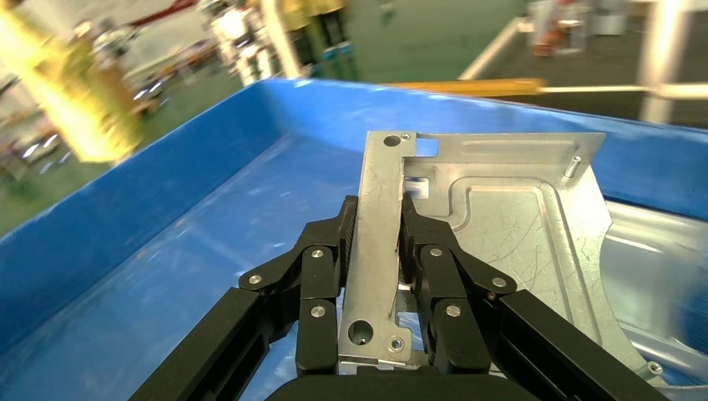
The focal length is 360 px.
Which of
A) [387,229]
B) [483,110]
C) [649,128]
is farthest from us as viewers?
[483,110]

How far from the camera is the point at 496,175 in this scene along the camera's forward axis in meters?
0.19

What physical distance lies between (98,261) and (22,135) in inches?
166.13

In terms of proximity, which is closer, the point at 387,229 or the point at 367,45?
the point at 387,229

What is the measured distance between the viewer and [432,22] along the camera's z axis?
347.3 centimetres

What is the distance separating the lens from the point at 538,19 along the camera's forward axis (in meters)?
1.11

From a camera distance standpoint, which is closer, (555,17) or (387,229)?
(387,229)

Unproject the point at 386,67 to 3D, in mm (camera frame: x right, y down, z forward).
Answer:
(330, -1419, 3735)

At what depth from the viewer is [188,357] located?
8.1 centimetres

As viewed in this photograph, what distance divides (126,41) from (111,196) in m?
4.52

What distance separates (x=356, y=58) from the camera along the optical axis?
3946 mm

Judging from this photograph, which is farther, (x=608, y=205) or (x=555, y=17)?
(x=555, y=17)

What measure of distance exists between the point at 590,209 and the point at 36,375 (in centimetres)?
43.4

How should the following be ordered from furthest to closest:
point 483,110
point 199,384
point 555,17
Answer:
point 555,17 → point 483,110 → point 199,384

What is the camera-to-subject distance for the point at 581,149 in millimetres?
182

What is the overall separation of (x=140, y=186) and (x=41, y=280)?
0.12 m

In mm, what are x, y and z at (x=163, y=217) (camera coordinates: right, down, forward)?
(-222, 15, 418)

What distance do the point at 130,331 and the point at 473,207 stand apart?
0.32 meters

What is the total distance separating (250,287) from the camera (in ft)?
0.35

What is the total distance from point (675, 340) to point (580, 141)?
0.465 feet

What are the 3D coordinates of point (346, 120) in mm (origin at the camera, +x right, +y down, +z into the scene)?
(-11, -102, 440)

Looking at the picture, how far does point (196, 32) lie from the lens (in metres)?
4.38

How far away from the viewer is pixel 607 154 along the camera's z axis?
27.6 cm
